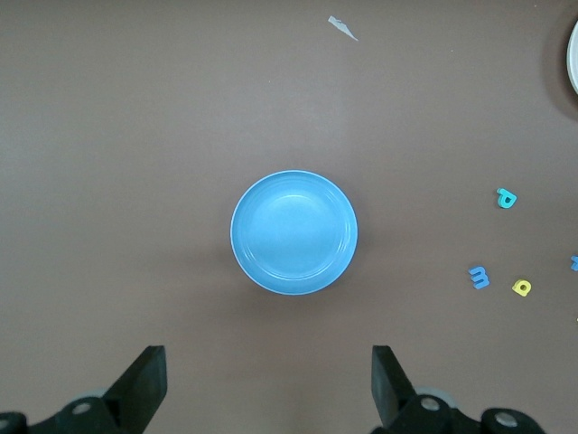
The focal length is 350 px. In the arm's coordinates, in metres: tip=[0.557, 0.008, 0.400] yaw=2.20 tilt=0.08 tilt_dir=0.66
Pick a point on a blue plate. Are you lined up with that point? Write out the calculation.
Blue plate: at (293, 223)
Where the gripper would land: (284, 217)
Offset right in the picture ≈ 0.014 m
Offset up in the picture ≈ -0.009 m
Picture right, in the arm's axes = (cos(yaw), sin(yaw)) = (cos(2.20), sin(2.20)) = (-0.589, 0.808)
Picture up, in the arm's axes = (-sin(yaw), cos(yaw)) = (-0.808, -0.589)
Move = offset right × picture right + offset up × picture up = 0.014 × (-0.589, 0.808) + (-0.009) × (-0.808, -0.589) = (-0.001, 0.017) m
New position = tip + move = (0.557, 0.008) + (-0.001, 0.017) = (0.556, 0.025) m
Distance to move = √((-0.001)² + 0.017²) = 0.017 m
Lined up (within 0.02 m)? 0.017 < 0.02, so yes
